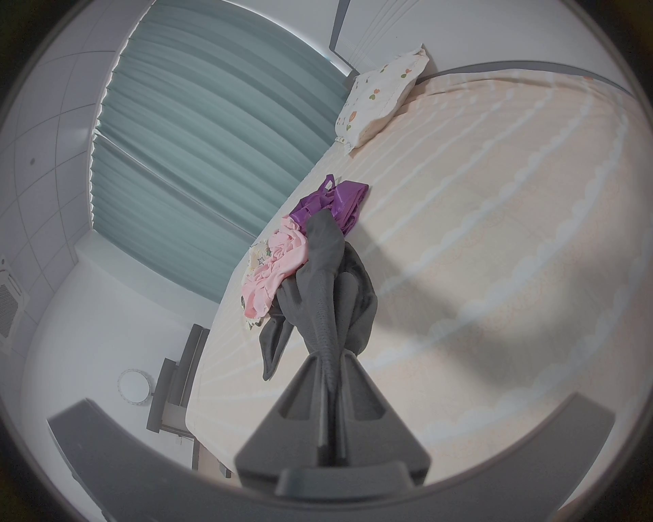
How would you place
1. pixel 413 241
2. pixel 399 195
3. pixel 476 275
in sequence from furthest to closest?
pixel 399 195
pixel 413 241
pixel 476 275

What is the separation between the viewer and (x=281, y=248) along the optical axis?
1.391 ft

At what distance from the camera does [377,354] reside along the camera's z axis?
166 mm

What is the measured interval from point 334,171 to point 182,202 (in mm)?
1808

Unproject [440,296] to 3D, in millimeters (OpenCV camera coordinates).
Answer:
(108, 34, 147)

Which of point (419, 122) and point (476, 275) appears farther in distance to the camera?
point (419, 122)

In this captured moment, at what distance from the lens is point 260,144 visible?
127.6 centimetres

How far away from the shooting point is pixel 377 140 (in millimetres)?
465

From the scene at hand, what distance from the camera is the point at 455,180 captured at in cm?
18.7

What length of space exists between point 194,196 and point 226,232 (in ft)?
1.731

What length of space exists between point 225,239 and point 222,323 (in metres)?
1.292

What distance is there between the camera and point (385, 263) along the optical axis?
0.224m

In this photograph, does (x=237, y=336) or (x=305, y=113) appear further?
(x=305, y=113)

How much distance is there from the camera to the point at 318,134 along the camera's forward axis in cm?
127.8

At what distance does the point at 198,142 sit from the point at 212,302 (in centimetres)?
237.7

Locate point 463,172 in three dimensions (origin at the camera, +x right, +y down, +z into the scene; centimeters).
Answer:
(18.3, -11.8, 18.2)

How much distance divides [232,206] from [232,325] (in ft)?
4.480

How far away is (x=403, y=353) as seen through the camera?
5.74 inches

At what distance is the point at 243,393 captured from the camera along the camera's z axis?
337 mm

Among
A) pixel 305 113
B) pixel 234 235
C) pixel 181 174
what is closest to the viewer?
pixel 305 113

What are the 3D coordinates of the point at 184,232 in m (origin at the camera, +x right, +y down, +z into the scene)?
(-1.690, -0.338, 1.752)

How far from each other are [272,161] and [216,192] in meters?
0.647

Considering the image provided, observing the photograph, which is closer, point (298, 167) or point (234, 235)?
point (298, 167)
